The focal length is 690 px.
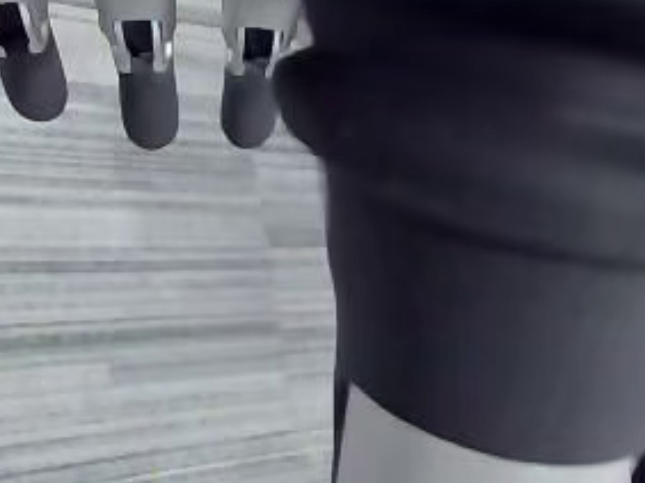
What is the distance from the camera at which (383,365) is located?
0.065 m

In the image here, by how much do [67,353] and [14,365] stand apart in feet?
0.153

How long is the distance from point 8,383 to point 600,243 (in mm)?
621

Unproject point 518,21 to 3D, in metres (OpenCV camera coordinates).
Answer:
(0.013, -0.015, 0.048)

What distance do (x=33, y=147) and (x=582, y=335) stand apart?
2.190 feet

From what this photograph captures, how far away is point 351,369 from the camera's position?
70 millimetres

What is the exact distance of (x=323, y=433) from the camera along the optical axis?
76.0 cm

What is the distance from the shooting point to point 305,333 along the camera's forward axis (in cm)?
77.7

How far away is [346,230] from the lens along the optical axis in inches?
2.46

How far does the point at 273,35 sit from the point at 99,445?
1.836 feet

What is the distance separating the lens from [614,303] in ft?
0.177

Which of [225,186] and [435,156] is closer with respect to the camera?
[435,156]

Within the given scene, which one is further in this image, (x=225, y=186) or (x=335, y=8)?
(x=225, y=186)

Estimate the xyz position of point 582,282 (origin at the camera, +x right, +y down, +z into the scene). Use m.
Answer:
(0.019, 0.003, 0.053)

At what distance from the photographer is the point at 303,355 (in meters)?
0.770

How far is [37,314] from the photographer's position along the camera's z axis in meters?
0.611

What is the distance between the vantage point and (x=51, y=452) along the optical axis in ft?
1.941

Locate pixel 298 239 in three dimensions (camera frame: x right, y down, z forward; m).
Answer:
(-0.030, -0.003, 0.805)

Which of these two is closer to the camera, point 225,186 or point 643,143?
point 643,143

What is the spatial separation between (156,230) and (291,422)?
0.824 ft

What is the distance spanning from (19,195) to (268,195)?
0.279m
